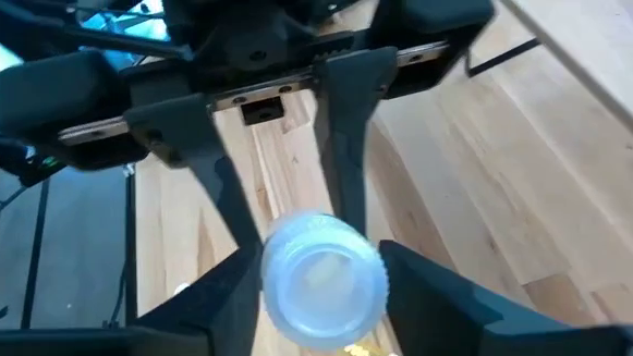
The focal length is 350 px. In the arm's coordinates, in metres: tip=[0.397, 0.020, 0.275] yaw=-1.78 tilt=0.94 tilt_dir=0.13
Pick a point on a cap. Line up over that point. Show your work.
Cap: at (323, 280)
Where the gripper would land: (326, 254)
Offset right in the picture ≈ 0.001 m
Offset up in the picture ≈ -0.009 m
Picture right, in the arm's axes = (cos(yaw), sin(yaw)) = (cos(-1.78), sin(-1.78)) = (-0.208, -0.978)
Picture up, in the arm's axes = (-sin(yaw), cos(yaw)) = (0.978, -0.208)
Move = offset right × picture right + offset up × picture up = 0.001 × (-0.208, -0.978) + (-0.009) × (0.978, -0.208) = (-0.009, 0.001) m
Target = tip + move = (0.397, 0.020) + (-0.009, 0.001) = (0.388, 0.021) m
Length of the move = √((-0.009)² + 0.001²) = 0.009 m
Lined up to begin with (within 0.02 m)? 0.009 < 0.02, so yes
